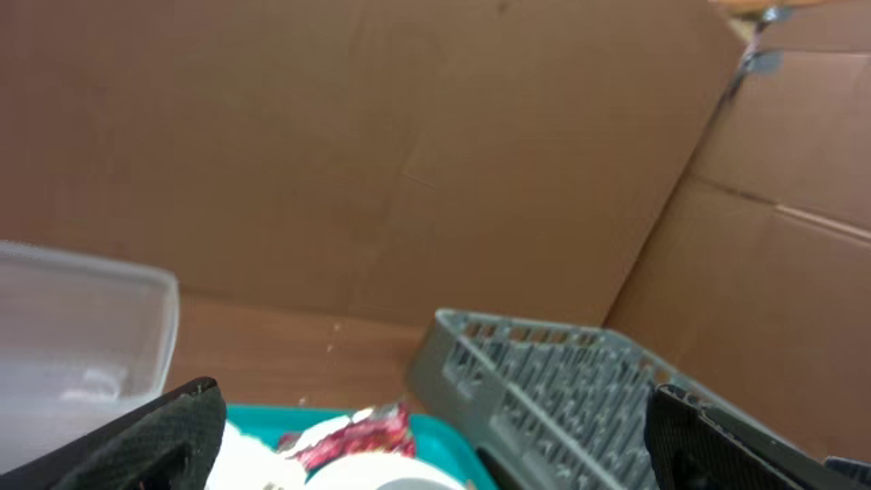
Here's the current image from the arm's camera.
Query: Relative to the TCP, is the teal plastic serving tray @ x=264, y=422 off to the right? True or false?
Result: false
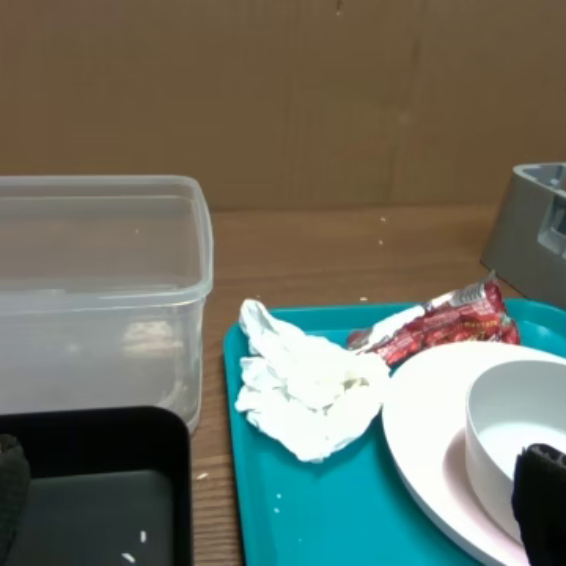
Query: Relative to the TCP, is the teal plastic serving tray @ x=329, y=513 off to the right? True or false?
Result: true
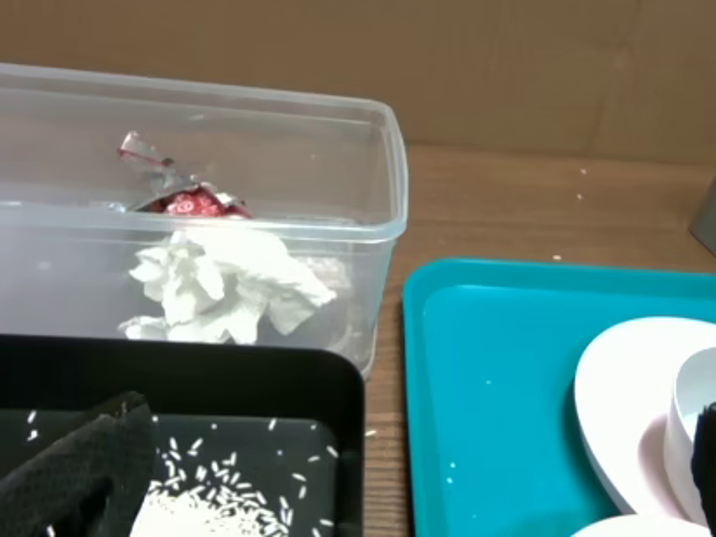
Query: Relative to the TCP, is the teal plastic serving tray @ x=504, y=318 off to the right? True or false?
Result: true
